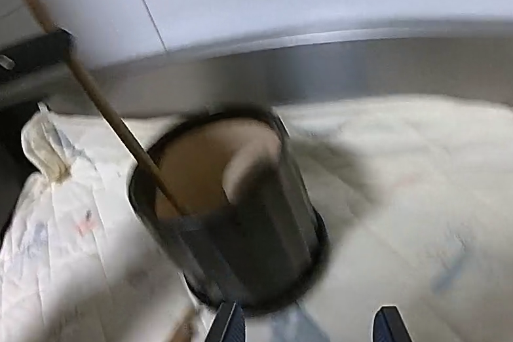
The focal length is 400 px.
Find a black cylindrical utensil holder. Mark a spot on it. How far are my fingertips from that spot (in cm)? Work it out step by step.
Where the fingertips would meet: pixel (308, 313), depth ≈ 12.9 cm
Black cylindrical utensil holder: pixel (251, 241), depth ≈ 21.5 cm
Ahead = object depth - fingertip depth = 21.5 - 12.9 = 8.6 cm
Right of the fingertips ≈ -3.1 cm
Down from the fingertips ≈ -1.6 cm
Straight-line distance = √(ahead² + right² + down²) = √(8.6² + (-3.1)² + (-1.6)²) = 9.3 cm
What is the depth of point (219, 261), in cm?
21.8
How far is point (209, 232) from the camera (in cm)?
19.9
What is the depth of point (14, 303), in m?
0.334
